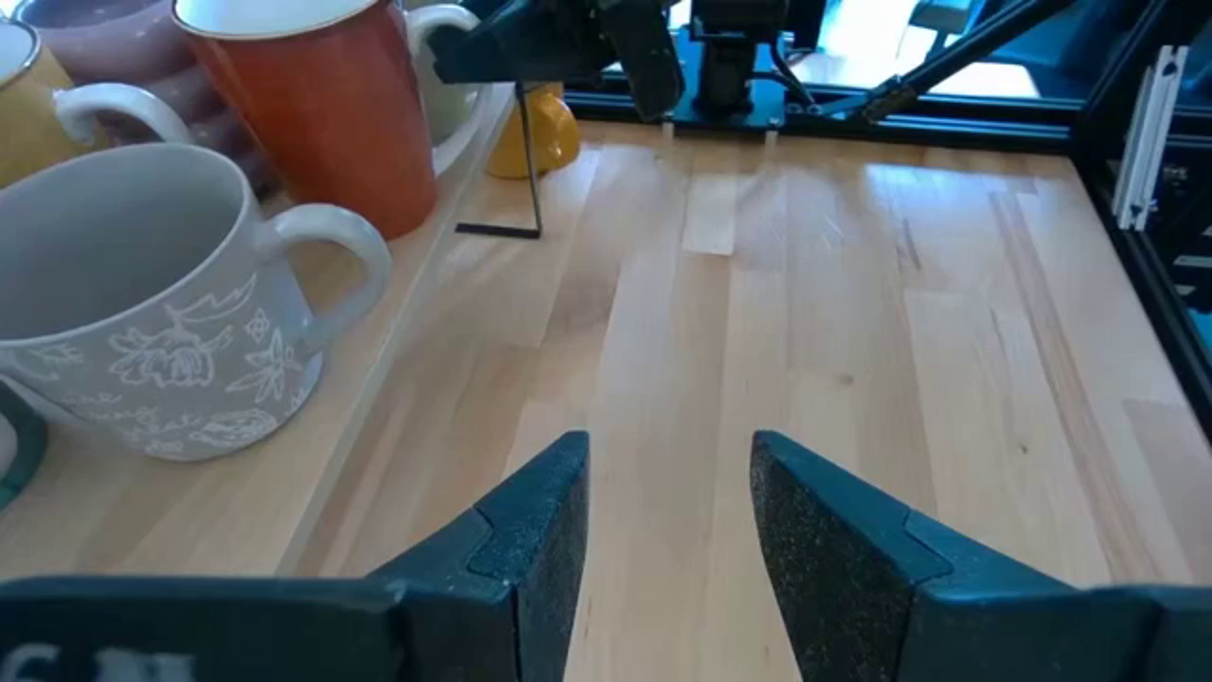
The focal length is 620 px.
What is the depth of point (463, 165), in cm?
38.5
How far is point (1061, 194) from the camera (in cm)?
58.9
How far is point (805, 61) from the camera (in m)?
0.71
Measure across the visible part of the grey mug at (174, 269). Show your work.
True size ~ 10.8 cm
Edges: (86, 421), (236, 166)
Size in the image = sqrt((236 - 86)**2 + (421 - 166)**2) = 296 px
